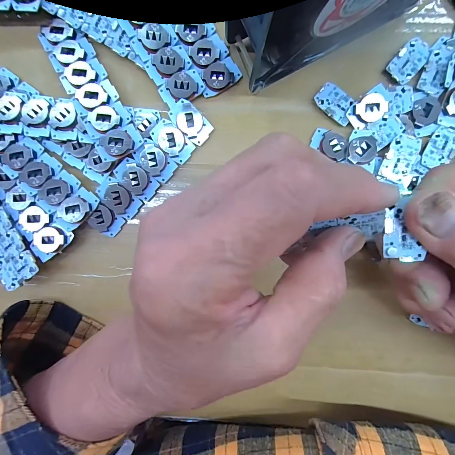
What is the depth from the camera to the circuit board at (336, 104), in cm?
17.4
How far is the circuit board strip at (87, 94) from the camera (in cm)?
17.3
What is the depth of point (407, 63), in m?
0.169
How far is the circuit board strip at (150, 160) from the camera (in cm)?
17.7
